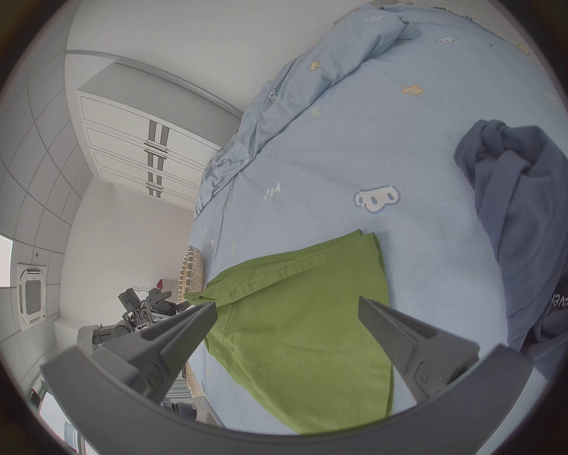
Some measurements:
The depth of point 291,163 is 32.0 cm.
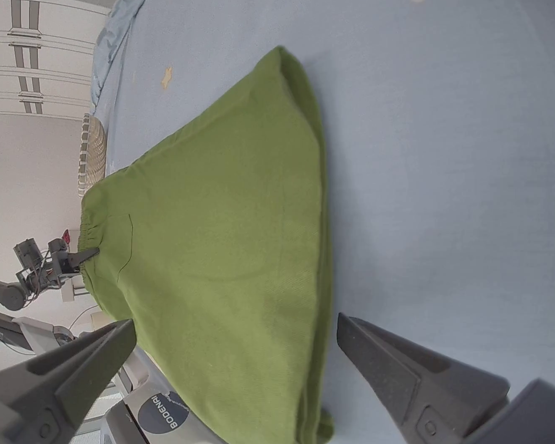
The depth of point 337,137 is 10.9 cm.
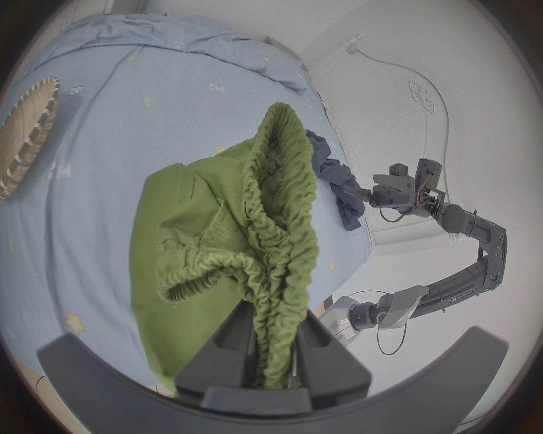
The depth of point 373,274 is 70.2 cm.
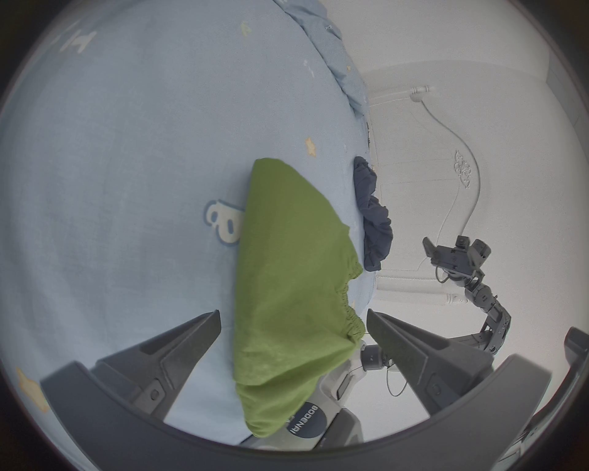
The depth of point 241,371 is 11.0 cm.
